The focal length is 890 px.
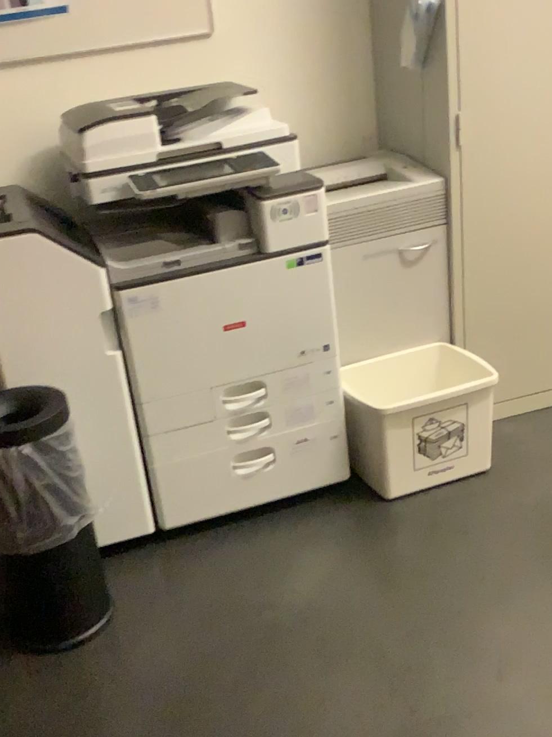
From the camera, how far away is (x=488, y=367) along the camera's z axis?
9.38ft

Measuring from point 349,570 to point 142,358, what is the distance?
76 centimetres

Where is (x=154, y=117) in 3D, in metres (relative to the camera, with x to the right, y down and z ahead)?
(-0.32, -0.65, 2.32)

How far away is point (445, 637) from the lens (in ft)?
6.68

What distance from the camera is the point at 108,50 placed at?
104 inches

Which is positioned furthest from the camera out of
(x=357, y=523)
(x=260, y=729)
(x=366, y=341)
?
(x=366, y=341)

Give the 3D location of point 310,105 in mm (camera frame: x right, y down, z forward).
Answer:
(112, -850, 2908)

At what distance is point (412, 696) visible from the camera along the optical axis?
188 centimetres

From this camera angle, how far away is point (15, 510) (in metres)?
1.95

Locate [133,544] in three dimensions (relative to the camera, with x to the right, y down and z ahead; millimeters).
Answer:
(-398, 492, 2474)

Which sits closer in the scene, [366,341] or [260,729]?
[260,729]

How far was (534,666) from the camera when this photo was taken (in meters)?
1.92

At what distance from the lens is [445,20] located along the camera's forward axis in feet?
7.93

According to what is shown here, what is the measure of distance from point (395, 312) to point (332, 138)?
646 millimetres

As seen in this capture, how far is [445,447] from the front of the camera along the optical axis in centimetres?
259

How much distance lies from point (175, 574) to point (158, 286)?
771 mm

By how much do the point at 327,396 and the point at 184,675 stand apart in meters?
0.87

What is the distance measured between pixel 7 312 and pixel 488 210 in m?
1.43

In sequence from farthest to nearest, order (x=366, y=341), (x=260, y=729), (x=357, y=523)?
(x=366, y=341) → (x=357, y=523) → (x=260, y=729)

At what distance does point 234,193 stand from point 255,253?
0.54 feet

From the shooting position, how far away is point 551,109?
261cm
